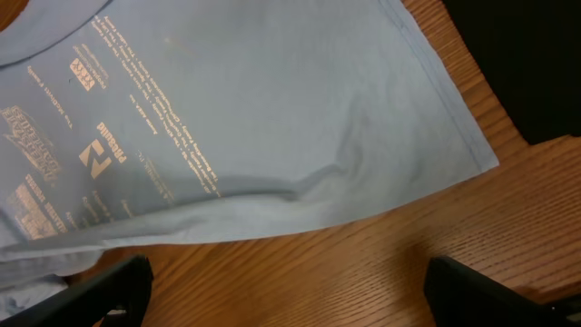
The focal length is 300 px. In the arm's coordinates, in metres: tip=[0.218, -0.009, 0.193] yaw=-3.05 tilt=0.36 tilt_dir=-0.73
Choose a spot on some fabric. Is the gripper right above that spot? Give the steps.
Fabric: at (222, 121)
Spot straight below the gripper: (341, 165)
Gap right in the picture ≈ -0.128 m
Gap up in the picture ≈ 0.042 m
Picture right, in the arm's axes = (cos(yaw), sin(yaw)) = (cos(-3.05), sin(-3.05)) = (-0.996, -0.091)
Picture up, in the arm's axes = (-sin(yaw), cos(yaw)) = (0.091, -0.996)
Move = gap right * picture right + gap up * picture up = -0.128 * (-0.996, -0.091) + 0.042 * (0.091, -0.996) = (0.131, -0.030) m
Goal = tip + move = (0.218, -0.009) + (0.131, -0.030) = (0.349, -0.039) m
Distance to move = sqrt(0.131^2 + (-0.030)^2) = 0.134 m
Lined up (within 0.02 m)? 0.134 >= 0.02, so no
